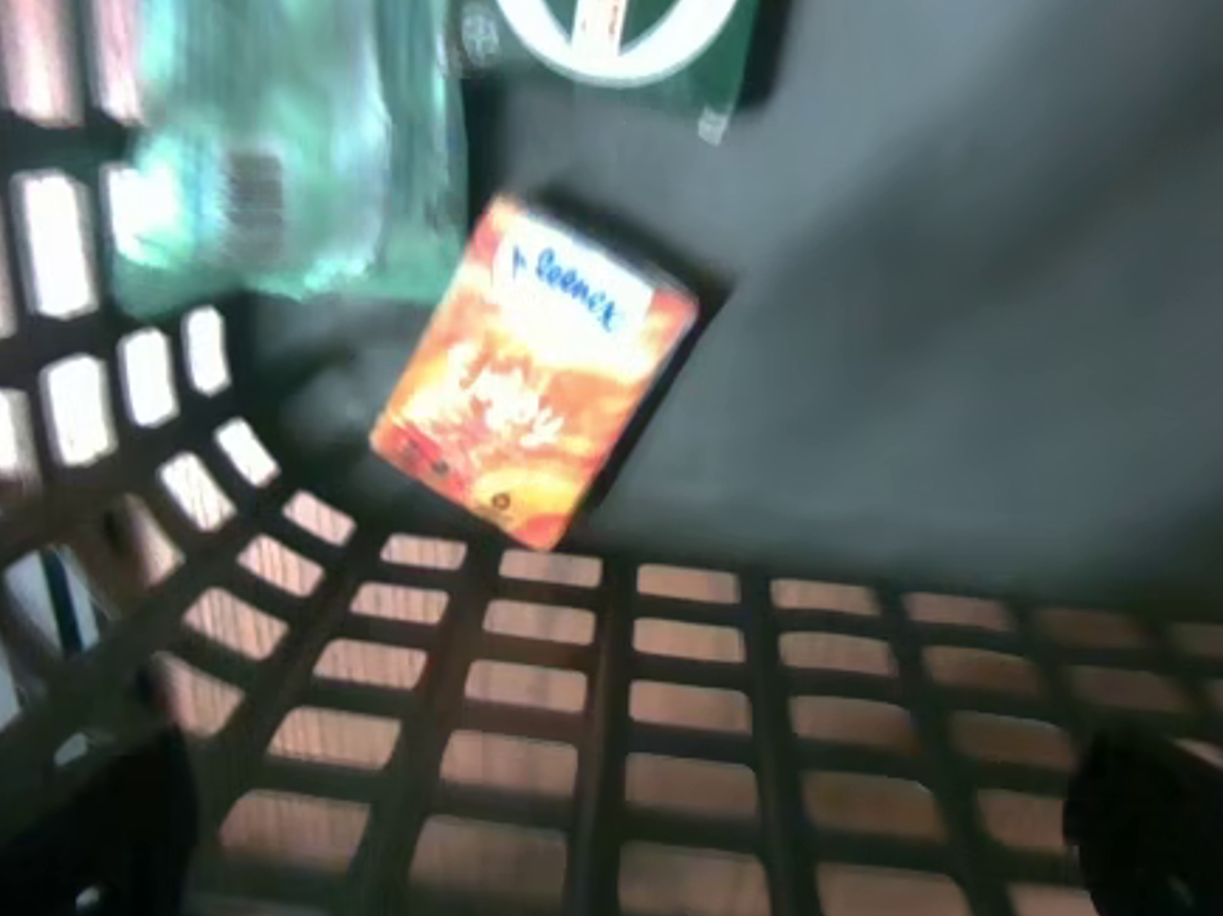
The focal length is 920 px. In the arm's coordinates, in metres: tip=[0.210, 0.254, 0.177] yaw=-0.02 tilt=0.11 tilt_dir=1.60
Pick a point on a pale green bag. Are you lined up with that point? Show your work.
Pale green bag: at (283, 139)
Going straight down, the gripper lands at: (623, 406)
Offset right in the picture ≈ -0.069 m
Offset up in the picture ≈ 0.060 m
Picture right, in the arm's axes = (cos(yaw), sin(yaw)) = (cos(-0.02), sin(-0.02)) = (1.000, -0.020)
Picture up, in the arm's axes = (-sin(yaw), cos(yaw)) = (0.020, 1.000)
Move = offset right × picture right + offset up × picture up = -0.069 × (1.000, -0.020) + 0.060 × (0.020, 1.000) = (-0.068, 0.061) m
Goal = tip + move = (0.210, 0.254) + (-0.068, 0.061) = (0.142, 0.315) m
Length of the move = √((-0.068)² + 0.061²) = 0.091 m
Lined up (within 0.02 m)? 0.091 ≥ 0.02, so no
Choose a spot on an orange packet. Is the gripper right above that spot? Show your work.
Orange packet: at (536, 370)
Going straight down, the gripper lands at: (623, 406)
Offset right in the picture ≈ -0.020 m
Offset up in the picture ≈ 0.008 m
Picture right, in the arm's axes = (cos(yaw), sin(yaw)) = (cos(-0.02), sin(-0.02)) = (1.000, -0.020)
Picture up, in the arm's axes = (-sin(yaw), cos(yaw)) = (0.020, 1.000)
Move = offset right × picture right + offset up × picture up = -0.020 × (1.000, -0.020) + 0.008 × (0.020, 1.000) = (-0.020, 0.008) m
Goal = tip + move = (0.210, 0.254) + (-0.020, 0.008) = (0.190, 0.262) m
Length of the move = √((-0.020)² + 0.008²) = 0.022 m
Lined up (within 0.02 m)? 0.022 ≥ 0.02, so no
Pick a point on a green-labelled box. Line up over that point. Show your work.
Green-labelled box: at (626, 1)
Going straight down, the gripper lands at: (623, 406)
Offset right in the picture ≈ 0.000 m
Offset up in the picture ≈ 0.088 m
Picture right, in the arm's axes = (cos(yaw), sin(yaw)) = (cos(-0.02), sin(-0.02)) = (1.000, -0.020)
Picture up, in the arm's axes = (-sin(yaw), cos(yaw)) = (0.020, 1.000)
Move = offset right × picture right + offset up × picture up = 0.000 × (1.000, -0.020) + 0.088 × (0.020, 1.000) = (0.002, 0.088) m
Goal = tip + move = (0.210, 0.254) + (0.002, 0.088) = (0.212, 0.342) m
Length of the move = √(0.002² + 0.088²) = 0.088 m
Lined up to begin with (within 0.02 m)? 0.088 ≥ 0.02, so no
